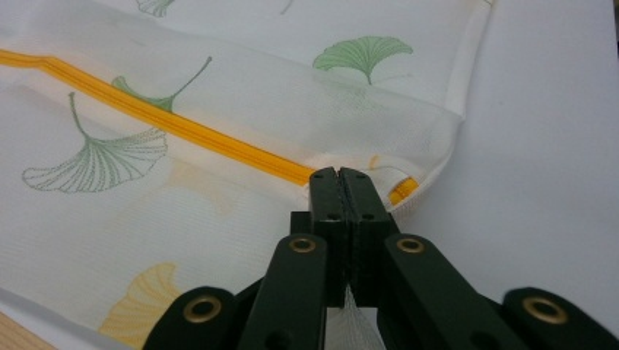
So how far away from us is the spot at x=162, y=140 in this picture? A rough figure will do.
0.16 m.
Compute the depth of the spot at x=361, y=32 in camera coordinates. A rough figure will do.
0.20 m.
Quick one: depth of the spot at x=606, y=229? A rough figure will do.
0.13 m.
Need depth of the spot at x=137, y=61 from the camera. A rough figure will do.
0.18 m.
